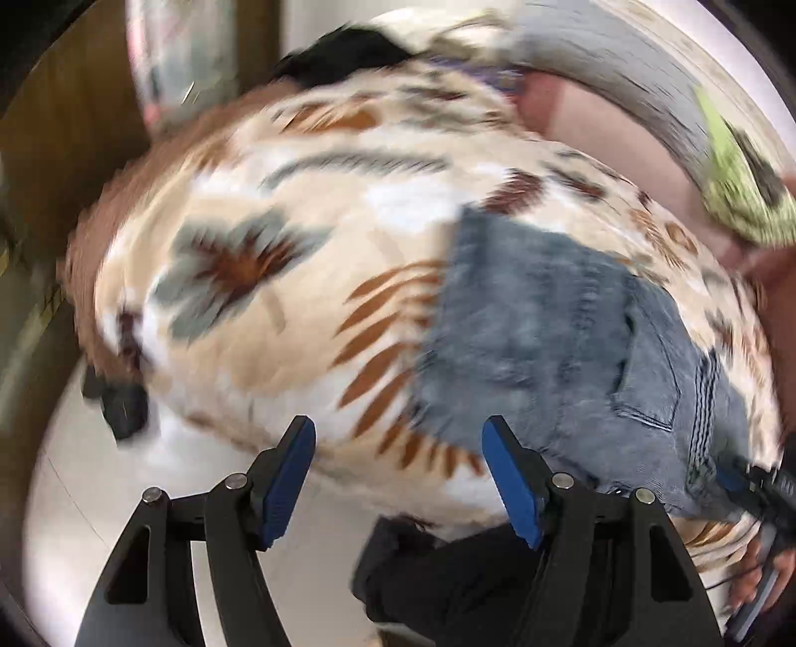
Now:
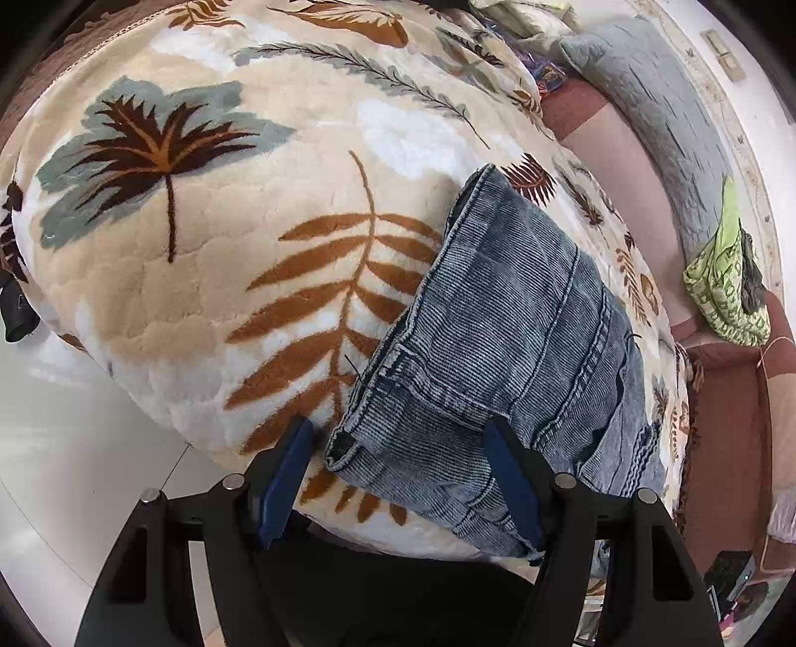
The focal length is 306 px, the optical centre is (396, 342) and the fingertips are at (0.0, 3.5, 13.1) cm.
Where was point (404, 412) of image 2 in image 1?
[449, 374]
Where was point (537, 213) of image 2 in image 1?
[511, 222]
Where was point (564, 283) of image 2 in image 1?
[545, 262]
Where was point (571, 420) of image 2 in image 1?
[590, 359]
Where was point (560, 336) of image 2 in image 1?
[555, 299]
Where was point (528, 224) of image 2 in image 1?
[505, 233]
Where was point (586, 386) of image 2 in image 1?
[592, 328]
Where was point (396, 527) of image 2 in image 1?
[477, 481]
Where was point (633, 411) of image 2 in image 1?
[677, 345]
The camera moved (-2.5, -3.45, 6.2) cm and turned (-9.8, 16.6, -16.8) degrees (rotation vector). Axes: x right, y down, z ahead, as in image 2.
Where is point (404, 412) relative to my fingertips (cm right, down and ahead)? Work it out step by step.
In image 1: (449, 374)
Lens distortion: small
Corrected for the turn = (449, 374) rotated by (9.8, -16.6, 16.8) degrees = (357, 323)
Shift in y = 323 - 412 = -89 px
Pixels from centre = 323 - 342 = -19 px
Depth = (focal length * move down - pixels from centre * move ahead) / shift = (306 * (-3.45) - (-19) * 6.2) / (-89) = (-1055.7 - (-117.8)) / (-89) = -937.9 / (-89) = 10.5 cm
Right of the camera = (x - centre x) * depth / focal length = (404 - 396) * 10.5 / 306 = 0.3 cm
Down from the camera = (y - centre y) * depth / focal length = (412 - 342) * 10.5 / 306 = 2.4 cm
From the fingertips = (right, down, depth) - fingertips = (0.3, 2.4, 10.5) - (0.0, 3.5, 13.1) = (0.3, -1.1, -2.6) cm
If I closed now, would that point be between the fingertips? maybe
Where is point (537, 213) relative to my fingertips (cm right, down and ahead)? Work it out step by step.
In image 1: (511, 222)
Lens distortion: large, but it has little effect on this depth
Corrected for the turn = (511, 222) rotated by (9.8, -16.6, 16.8) degrees = (459, 197)
Shift in x = 459 - 537 = -78 px
Pixels from centre = 459 - 396 = 63 px
Depth = (focal length * move right - pixels from centre * move ahead) / shift = (306 * (-2.5) - 63 * 6.2) / (-78) = (-765 - 390.6) / (-78) = -1155.6 / (-78) = 14.8 cm
Right of the camera: about 7.8 cm
Down from the camera: about -7.3 cm
From the fingertips = (right, down, depth) - fingertips = (7.8, -7.3, 14.8) - (0.0, 3.5, 13.1) = (7.8, -10.8, 1.7) cm
If I closed now, would that point be between the fingertips? no
